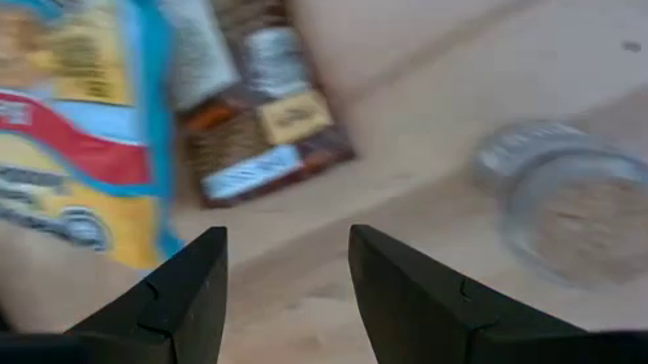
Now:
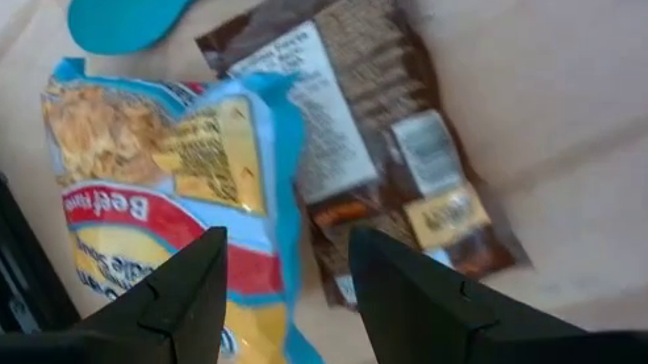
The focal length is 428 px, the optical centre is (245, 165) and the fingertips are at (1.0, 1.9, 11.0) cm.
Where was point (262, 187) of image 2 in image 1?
[131, 83]
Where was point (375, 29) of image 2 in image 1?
out of view
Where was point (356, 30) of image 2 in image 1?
out of view
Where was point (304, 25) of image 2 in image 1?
out of view
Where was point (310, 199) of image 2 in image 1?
[181, 106]
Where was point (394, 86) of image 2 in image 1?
[255, 2]
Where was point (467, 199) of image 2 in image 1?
[312, 102]
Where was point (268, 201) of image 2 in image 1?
[137, 96]
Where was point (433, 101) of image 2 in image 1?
[286, 17]
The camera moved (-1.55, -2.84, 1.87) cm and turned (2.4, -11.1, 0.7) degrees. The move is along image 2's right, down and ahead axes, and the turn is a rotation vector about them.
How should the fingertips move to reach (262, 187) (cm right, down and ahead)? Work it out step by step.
Match in image 1: (131, 83)
Lens distortion: small
Without the rotation = (131, 83) rotated by (-2.4, 11.1, -0.7) degrees = (216, 105)
Shift in y = 105 - 187 = -82 px
Pixels from centre = 105 - 165 = -60 px
Depth = (focal length · move down - pixels from centre · move ahead) / shift = (428 · (-2.84) - (-60) · 1.87) / (-82) = (-1215.52 - (-112.2)) / (-82) = -1103.32 / (-82) = 13.5 cm
Right of the camera = (x - centre x) · depth / focal length = (262 - 245) · 13.5 / 428 = 0.5 cm
Down from the camera = (y - centre y) · depth / focal length = (187 - 165) · 13.5 / 428 = 0.7 cm
From the fingertips = (right, down, depth) - fingertips = (0.5, 0.7, 13.5) - (1.0, 1.9, 11.0) = (-0.5, -1.2, 2.5) cm
Would closing now pinch that exact spot? no
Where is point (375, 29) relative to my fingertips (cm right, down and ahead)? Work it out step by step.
Match in image 1: out of view, so can't triangulate
Depth by eye ≈ 14.0 cm
Right of the camera = (x - centre x) · depth / focal length = (375 - 245) · 14.0 / 428 = 4.3 cm
Down from the camera = (y - centre y) · depth / focal length = (29 - 165) · 14.0 / 428 = -4.4 cm
From the fingertips = (right, down, depth) - fingertips = (4.3, -4.4, 14.0) - (1.0, 1.9, 11.0) = (3.3, -6.3, 3.0) cm
Would closing now pinch that exact spot? no
